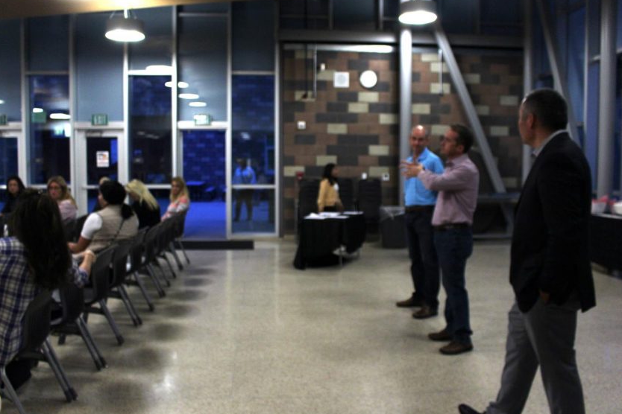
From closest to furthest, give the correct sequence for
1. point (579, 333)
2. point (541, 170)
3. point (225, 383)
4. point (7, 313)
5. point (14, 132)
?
point (541, 170)
point (7, 313)
point (225, 383)
point (579, 333)
point (14, 132)

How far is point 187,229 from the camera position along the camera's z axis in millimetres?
11169

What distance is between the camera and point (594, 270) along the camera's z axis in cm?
761

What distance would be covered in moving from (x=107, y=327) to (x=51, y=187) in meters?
2.33

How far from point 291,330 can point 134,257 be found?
1630 mm

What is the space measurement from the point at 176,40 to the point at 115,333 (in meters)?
7.52

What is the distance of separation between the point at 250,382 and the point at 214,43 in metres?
8.41

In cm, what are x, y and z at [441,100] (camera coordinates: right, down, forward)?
(250, -203, 1090)

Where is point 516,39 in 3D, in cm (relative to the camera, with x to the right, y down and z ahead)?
(390, -318, 1085)

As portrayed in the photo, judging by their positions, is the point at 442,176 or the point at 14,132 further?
the point at 14,132

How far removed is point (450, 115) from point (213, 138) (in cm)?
455

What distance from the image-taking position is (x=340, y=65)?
10.7m

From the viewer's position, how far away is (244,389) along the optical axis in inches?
136

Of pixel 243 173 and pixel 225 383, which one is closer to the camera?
pixel 225 383

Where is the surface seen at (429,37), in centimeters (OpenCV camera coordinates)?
(220, -316, 1063)

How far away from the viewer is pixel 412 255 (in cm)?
513

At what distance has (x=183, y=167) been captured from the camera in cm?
1085

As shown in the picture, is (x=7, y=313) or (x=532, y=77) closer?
(x=7, y=313)

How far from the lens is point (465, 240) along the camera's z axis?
399 centimetres

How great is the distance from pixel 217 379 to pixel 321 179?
7220 mm

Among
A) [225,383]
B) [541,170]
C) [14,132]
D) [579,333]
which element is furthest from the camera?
[14,132]

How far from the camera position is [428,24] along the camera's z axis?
10710mm

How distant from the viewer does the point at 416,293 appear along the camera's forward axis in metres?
5.49
